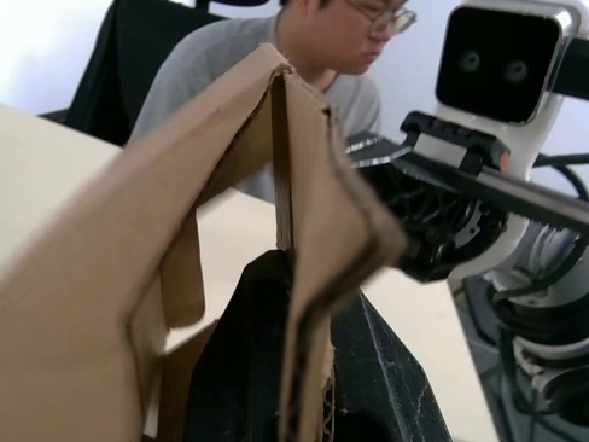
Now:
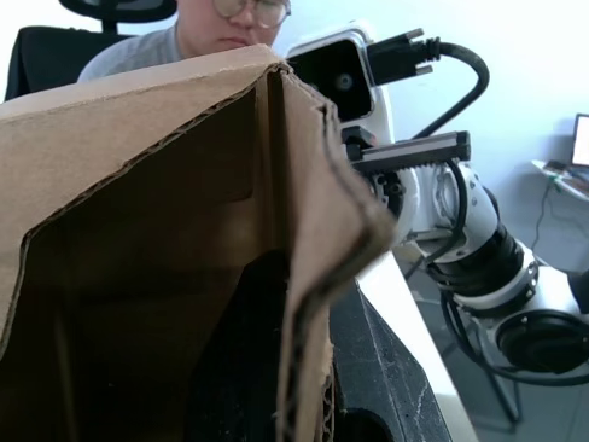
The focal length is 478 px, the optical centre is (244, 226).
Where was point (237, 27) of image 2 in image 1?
[330, 26]
